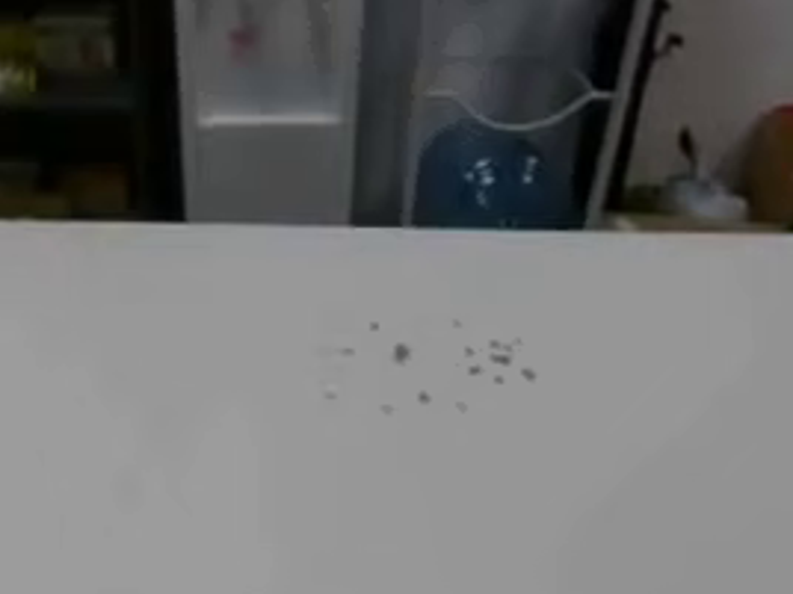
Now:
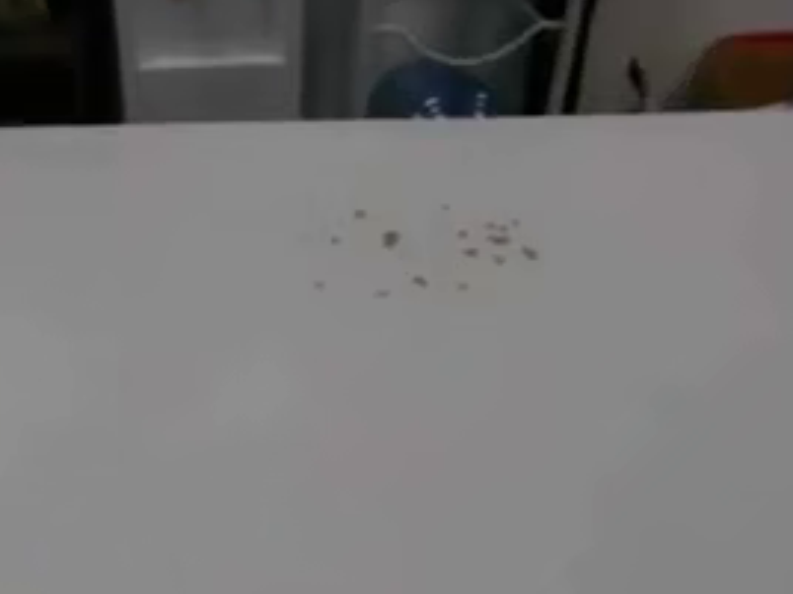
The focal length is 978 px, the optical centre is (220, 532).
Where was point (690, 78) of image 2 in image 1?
[743, 145]
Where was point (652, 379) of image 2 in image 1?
[625, 508]
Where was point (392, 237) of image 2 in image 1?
[402, 351]
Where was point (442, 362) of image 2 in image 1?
[434, 480]
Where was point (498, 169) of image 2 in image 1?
[509, 286]
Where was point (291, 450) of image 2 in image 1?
[289, 560]
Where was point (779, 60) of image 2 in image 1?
out of view
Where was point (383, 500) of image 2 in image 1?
out of view
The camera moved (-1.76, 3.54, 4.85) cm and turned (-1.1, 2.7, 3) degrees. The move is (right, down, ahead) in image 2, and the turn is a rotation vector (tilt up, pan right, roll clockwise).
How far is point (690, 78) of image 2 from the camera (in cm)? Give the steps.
Same point in image 1: (743, 145)
Lens distortion: small
Corrected for the turn = (743, 145) rotated by (1.1, -2.7, -3) degrees = (668, 107)
Shift in y = 107 - 78 = 29 px
Pixels from centre = 107 - 532 = -425 px
Depth = (focal length * move down - pixels from centre * move ahead) / shift = (978 * 3.54 - (-425) * 4.85) / 29 = (3462.12 - (-2061.25)) / 29 = 5523.37 / 29 = 190.5 cm
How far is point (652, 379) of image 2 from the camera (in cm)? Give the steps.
Same point in image 1: (625, 508)
Lens distortion: small
Corrected for the turn = (625, 508) rotated by (1.1, -2.7, -3) degrees = (570, 470)
Shift in y = 470 - 379 = 91 px
Pixels from centre = 470 - 532 = -62 px
Depth = (focal length * move down - pixels from centre * move ahead) / shift = (978 * 3.54 - (-62) * 4.85) / 91 = (3462.12 - (-300.7)) / 91 = 3762.82 / 91 = 41.3 cm
